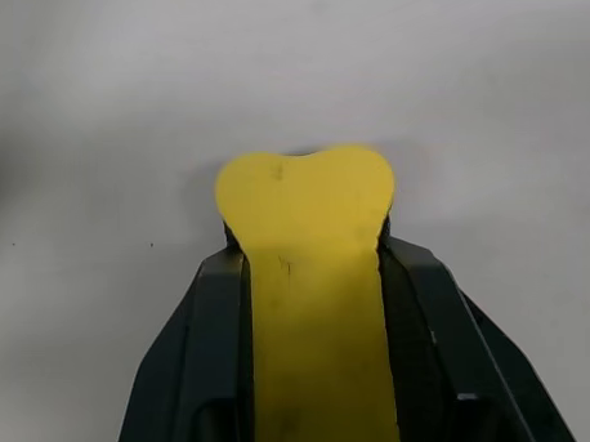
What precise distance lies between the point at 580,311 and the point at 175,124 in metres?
0.10

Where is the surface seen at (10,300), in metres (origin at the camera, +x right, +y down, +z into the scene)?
(-0.060, 0.017, 0.104)

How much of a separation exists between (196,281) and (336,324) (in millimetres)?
25

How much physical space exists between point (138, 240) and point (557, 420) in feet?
0.27

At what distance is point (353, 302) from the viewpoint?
0.09m

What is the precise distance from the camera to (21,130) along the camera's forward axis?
116mm

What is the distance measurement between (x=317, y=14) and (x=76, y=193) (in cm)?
7.3

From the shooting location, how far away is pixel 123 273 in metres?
0.11

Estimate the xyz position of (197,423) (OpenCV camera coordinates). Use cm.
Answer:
(-1.2, 2.4, 6.0)

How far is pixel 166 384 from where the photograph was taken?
6.4 centimetres

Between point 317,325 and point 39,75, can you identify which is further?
point 39,75

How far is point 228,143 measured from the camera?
0.383 ft

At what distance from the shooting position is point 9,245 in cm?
10.8

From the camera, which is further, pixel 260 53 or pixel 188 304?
pixel 260 53

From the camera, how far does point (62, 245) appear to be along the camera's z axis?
0.11m

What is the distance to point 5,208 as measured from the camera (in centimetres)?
11.1

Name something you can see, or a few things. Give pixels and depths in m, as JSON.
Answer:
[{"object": "eraser", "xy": [307, 289], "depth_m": 0.089}]
